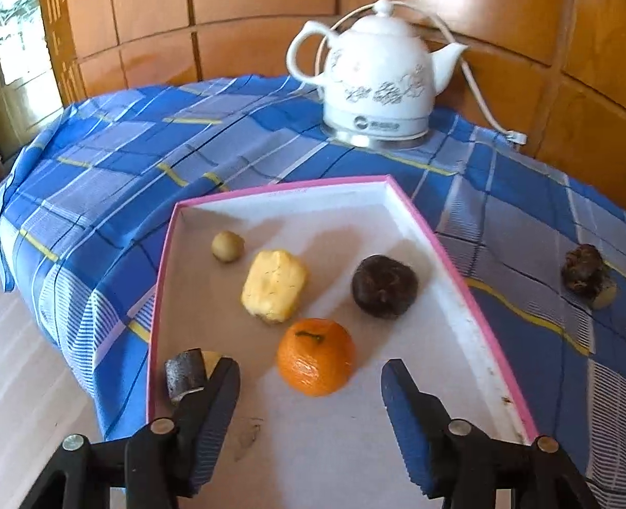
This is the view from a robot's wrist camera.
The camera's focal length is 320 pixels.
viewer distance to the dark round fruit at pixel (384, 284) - 7.4 inches
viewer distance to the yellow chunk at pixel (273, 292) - 7.3 inches
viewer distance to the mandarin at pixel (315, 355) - 5.7 inches
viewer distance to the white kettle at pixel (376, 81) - 12.7 inches
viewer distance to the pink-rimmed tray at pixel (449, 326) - 7.6 inches
